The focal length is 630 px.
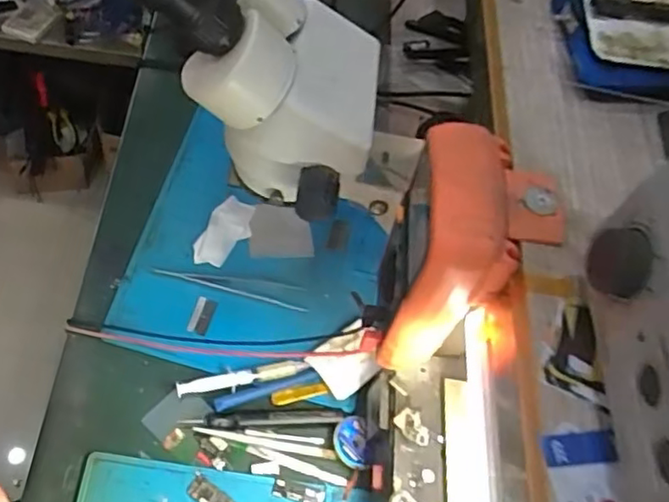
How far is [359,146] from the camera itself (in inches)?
17.24

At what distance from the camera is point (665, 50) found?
1.274ft

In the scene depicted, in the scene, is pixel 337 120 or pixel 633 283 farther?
pixel 337 120

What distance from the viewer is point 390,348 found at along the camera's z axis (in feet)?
1.376

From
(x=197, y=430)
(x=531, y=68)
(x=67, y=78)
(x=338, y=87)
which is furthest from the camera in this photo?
(x=67, y=78)

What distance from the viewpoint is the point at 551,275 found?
0.326 metres

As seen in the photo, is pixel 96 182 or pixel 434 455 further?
pixel 96 182

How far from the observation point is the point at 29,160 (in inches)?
55.98

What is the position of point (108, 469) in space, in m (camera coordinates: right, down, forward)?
(-0.193, 0.186, 0.503)

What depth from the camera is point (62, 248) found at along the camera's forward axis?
4.720 feet

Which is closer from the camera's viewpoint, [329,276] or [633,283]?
[633,283]

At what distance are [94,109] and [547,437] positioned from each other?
4.533ft

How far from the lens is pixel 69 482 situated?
49.5 cm

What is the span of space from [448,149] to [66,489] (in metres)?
0.409

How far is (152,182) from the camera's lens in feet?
2.521

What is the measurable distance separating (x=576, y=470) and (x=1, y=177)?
158.2cm

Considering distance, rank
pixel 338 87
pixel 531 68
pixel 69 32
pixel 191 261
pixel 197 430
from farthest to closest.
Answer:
pixel 69 32 → pixel 191 261 → pixel 197 430 → pixel 338 87 → pixel 531 68

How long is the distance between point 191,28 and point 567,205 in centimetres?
24.2

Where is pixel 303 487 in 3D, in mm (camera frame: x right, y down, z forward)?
(-27, 203, 528)

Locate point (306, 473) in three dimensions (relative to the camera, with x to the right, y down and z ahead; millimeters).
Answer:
(-26, 194, 538)

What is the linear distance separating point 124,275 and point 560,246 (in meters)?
0.413

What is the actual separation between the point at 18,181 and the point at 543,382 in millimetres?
1471

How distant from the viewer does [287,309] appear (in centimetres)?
61.4
